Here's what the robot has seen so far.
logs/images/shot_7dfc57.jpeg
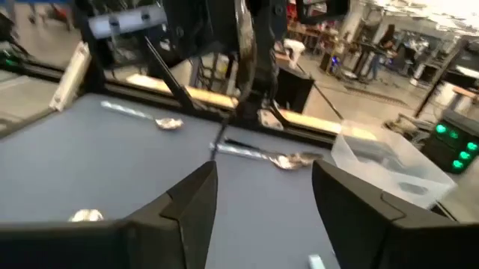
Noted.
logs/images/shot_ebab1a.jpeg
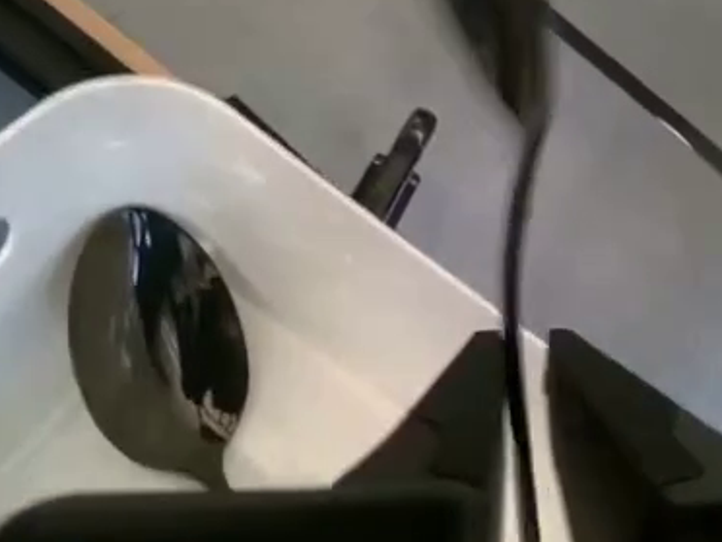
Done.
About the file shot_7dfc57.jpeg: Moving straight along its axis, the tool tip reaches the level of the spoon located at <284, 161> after 13.0 in.
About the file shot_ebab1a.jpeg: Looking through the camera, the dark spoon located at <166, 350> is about 6.4 in away.
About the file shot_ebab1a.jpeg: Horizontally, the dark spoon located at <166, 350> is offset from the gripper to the left.
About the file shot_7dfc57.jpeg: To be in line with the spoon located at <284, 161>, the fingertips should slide 3.1 in to the right.
